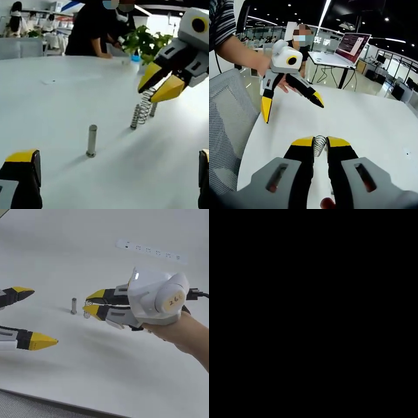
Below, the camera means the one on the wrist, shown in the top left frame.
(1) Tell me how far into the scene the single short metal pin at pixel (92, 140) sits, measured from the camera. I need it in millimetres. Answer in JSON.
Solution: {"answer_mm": 210}
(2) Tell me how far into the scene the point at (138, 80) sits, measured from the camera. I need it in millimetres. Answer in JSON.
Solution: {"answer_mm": 718}
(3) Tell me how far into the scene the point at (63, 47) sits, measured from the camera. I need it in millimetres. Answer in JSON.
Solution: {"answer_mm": 2756}
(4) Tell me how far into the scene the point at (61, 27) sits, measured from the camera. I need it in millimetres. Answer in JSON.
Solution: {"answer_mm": 3766}
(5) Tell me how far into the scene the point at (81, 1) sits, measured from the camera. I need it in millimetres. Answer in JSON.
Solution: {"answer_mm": 4059}
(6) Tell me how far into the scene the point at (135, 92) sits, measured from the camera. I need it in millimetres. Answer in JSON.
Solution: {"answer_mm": 542}
